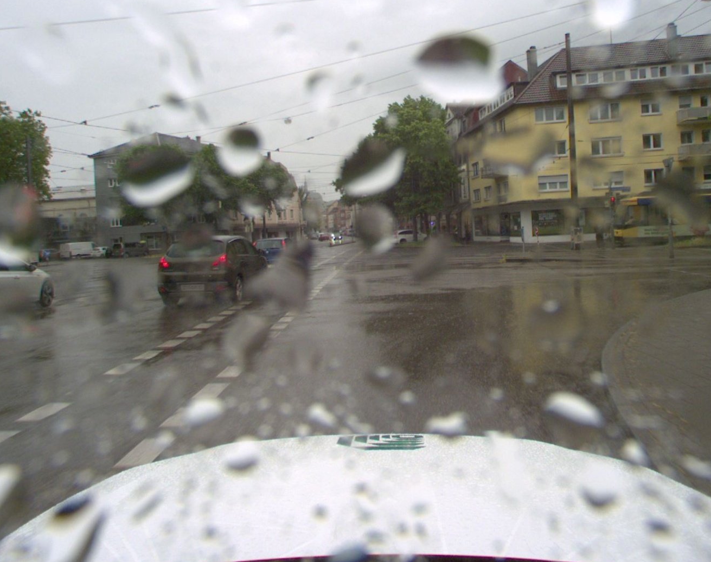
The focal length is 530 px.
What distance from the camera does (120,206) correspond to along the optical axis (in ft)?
211

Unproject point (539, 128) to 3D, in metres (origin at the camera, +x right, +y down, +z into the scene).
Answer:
(14.98, -12.20, 41.20)

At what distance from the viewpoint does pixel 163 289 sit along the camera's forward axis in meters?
11.4

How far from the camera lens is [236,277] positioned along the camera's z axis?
40.5 ft

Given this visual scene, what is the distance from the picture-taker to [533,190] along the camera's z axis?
41831 millimetres

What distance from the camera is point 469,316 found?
9.55 metres

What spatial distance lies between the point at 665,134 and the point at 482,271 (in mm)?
31005

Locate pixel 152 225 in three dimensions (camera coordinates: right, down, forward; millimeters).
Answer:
(-28179, -7669, 73673)

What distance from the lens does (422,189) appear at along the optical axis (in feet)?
160

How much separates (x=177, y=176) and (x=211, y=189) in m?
8.71

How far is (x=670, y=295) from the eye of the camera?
1104cm

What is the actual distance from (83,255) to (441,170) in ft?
168

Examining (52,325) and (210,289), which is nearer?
(52,325)

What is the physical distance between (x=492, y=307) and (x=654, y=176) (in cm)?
3704

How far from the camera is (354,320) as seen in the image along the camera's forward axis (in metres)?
9.51

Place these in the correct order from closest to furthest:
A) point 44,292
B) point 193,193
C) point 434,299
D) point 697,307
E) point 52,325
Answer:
point 697,307 → point 52,325 → point 434,299 → point 44,292 → point 193,193

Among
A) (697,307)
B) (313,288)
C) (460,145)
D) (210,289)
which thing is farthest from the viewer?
(460,145)

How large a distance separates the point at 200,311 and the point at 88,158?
76769mm

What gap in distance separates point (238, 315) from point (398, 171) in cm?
3893

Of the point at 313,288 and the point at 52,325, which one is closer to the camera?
the point at 52,325

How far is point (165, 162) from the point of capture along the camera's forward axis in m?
61.0

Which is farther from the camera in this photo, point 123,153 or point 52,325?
point 123,153

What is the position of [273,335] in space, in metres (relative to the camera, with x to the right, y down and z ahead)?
(-1.29, 0.83, 8.48)
